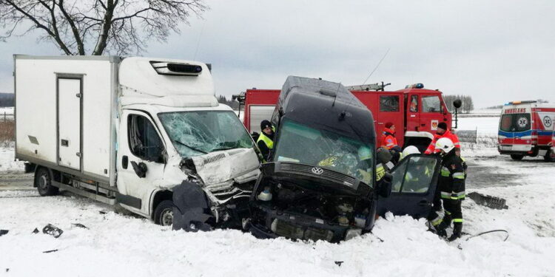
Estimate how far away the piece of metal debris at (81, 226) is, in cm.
615.2
